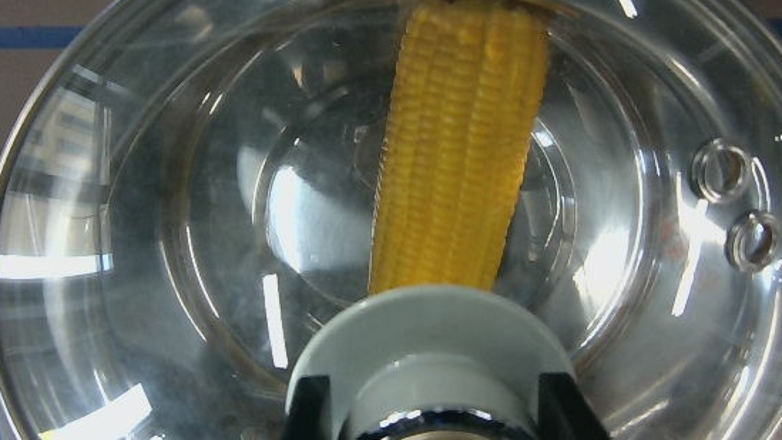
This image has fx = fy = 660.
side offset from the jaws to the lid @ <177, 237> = Left: 9 centimetres
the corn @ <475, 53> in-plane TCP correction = Right: 2 centimetres, then up: 9 centimetres
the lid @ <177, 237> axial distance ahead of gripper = 9 centimetres
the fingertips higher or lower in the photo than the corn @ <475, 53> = Lower
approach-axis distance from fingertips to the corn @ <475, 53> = 5 centimetres
